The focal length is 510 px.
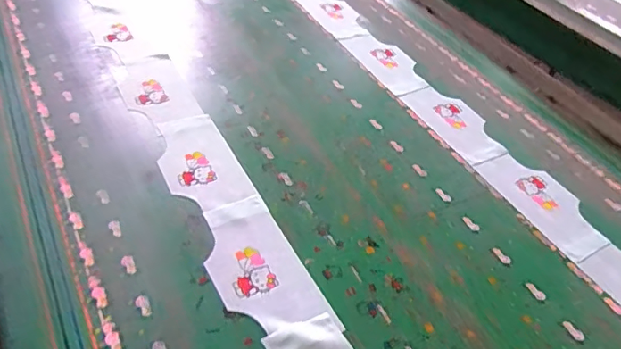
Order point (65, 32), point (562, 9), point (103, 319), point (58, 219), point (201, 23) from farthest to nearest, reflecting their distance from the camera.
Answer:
point (562, 9) > point (201, 23) > point (65, 32) > point (58, 219) > point (103, 319)

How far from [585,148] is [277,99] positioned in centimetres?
67.9

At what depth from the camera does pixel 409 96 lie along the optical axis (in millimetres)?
1192

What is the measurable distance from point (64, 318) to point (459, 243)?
62.0 cm

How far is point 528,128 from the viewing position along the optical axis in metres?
1.16

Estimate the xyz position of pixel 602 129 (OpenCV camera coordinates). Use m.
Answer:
(0.675, -0.103, 1.190)

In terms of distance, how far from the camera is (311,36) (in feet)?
4.44

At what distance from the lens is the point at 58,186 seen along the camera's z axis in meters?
0.85

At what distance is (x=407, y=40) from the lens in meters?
1.39

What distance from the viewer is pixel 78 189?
867 mm

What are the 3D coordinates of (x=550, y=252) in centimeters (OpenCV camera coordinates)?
(41.5, 13.5, 89.2)

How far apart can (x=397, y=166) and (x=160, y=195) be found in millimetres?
450

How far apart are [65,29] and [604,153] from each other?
126.5cm

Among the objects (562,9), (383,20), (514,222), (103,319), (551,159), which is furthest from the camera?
(562,9)

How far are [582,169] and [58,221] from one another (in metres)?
1.00

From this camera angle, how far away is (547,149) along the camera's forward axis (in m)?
1.11

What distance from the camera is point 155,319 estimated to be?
27.78 inches

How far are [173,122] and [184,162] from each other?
11.2cm

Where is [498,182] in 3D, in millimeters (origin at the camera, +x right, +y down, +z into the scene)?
(369, 16, 1011)

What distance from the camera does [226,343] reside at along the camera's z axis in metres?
0.69

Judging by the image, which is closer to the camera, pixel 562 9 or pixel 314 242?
pixel 314 242

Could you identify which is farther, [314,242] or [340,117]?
[340,117]
